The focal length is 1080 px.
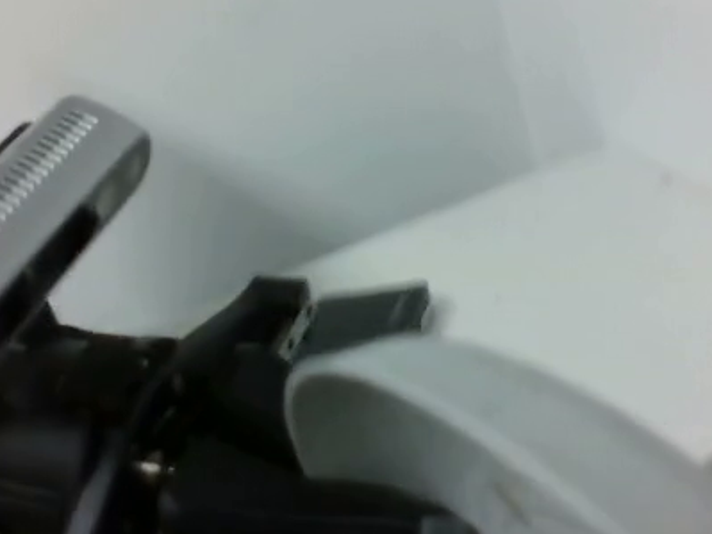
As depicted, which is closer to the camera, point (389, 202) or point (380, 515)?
point (380, 515)

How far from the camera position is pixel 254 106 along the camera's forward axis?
120.6 centimetres

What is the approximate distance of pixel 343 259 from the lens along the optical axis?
4.103 feet

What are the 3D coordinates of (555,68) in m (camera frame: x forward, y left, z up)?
(1.228, -0.222, 0.220)

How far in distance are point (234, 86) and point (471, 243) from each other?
0.311 metres

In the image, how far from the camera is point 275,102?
1212 mm

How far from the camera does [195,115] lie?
1187 millimetres

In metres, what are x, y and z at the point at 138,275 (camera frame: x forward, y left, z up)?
(1.230, 0.249, -0.010)

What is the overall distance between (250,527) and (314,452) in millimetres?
24

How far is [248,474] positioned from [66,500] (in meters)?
0.046

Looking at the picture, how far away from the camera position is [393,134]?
127.5 cm

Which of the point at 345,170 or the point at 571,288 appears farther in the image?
the point at 345,170

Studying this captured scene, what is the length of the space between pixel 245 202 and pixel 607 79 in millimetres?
419

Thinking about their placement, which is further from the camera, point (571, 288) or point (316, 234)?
point (316, 234)

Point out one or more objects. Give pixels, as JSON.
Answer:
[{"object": "plate", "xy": [607, 533]}]

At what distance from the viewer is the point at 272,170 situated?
1.243 meters

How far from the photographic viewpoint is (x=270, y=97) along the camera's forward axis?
1.208 m

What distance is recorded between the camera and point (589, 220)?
1.151 meters
